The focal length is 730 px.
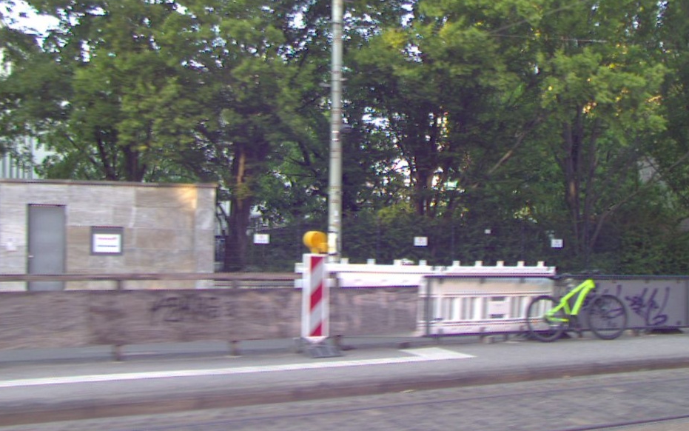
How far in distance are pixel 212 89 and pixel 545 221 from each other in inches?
489

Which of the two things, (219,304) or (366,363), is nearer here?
(366,363)

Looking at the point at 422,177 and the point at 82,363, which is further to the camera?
the point at 422,177

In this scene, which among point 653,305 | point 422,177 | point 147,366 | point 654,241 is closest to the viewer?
point 147,366

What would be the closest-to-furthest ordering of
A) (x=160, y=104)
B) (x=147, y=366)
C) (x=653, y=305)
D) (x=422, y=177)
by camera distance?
1. (x=147, y=366)
2. (x=653, y=305)
3. (x=160, y=104)
4. (x=422, y=177)

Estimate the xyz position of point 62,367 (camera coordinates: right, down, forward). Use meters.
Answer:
(-3.01, 1.56, 7.58)

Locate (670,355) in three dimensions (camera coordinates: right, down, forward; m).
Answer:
(4.30, 1.78, 9.75)

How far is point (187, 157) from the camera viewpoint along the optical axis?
2167cm

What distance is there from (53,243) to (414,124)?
10.8 meters

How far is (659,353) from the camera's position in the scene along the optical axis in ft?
31.6

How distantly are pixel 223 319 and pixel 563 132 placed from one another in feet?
60.5

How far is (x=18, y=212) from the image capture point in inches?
749

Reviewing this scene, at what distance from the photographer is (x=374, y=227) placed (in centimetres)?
2242

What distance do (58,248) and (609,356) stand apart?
15.0 meters

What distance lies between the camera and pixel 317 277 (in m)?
9.53

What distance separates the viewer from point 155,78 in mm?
19716

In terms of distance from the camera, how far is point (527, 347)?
9.45 metres

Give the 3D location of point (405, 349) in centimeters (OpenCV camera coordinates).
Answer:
(75, 159, 901)

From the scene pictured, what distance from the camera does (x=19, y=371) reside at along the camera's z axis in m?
7.25

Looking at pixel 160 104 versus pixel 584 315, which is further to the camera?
pixel 160 104

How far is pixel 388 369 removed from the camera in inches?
305

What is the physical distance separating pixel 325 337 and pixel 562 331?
4095 millimetres

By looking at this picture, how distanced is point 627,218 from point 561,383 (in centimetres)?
2014
